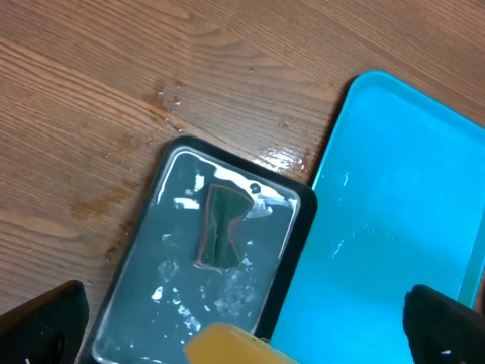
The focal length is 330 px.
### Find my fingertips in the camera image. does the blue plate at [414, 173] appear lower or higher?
Higher.

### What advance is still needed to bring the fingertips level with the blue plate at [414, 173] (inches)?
Approximately 14.0 inches.

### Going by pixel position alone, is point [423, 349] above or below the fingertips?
Below.

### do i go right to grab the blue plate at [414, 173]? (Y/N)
Y.

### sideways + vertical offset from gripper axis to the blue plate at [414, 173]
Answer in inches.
9.4 inches to the right and 4.8 inches down.

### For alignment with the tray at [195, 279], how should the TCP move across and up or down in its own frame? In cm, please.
5.9 centimetres to the left and 19.6 centimetres down.

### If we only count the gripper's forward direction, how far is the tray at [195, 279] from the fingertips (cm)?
Approximately 22.2 centimetres.

